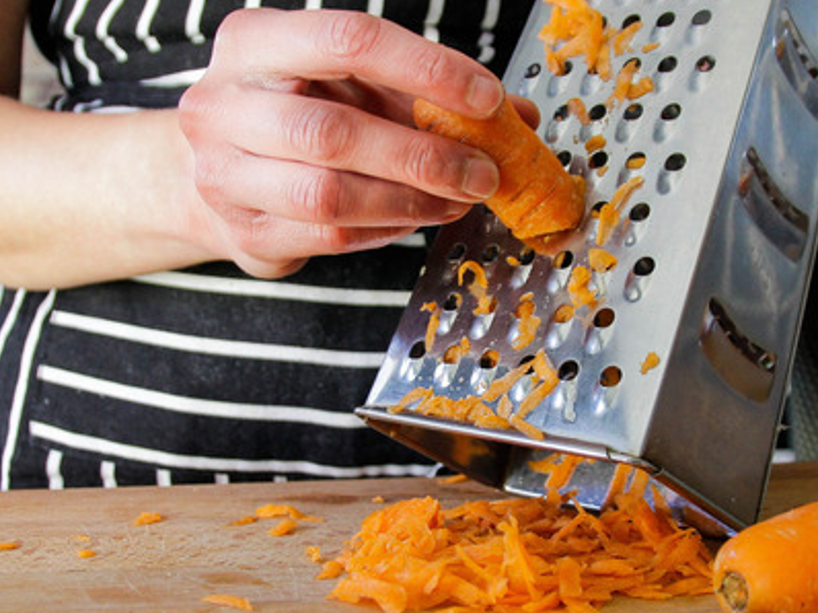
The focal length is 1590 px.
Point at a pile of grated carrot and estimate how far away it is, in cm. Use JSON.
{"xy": [521, 558], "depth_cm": 45.4}
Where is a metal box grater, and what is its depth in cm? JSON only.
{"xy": [673, 229], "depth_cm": 46.6}
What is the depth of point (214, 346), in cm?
61.1
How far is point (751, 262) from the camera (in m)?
0.474
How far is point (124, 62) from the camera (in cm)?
64.4
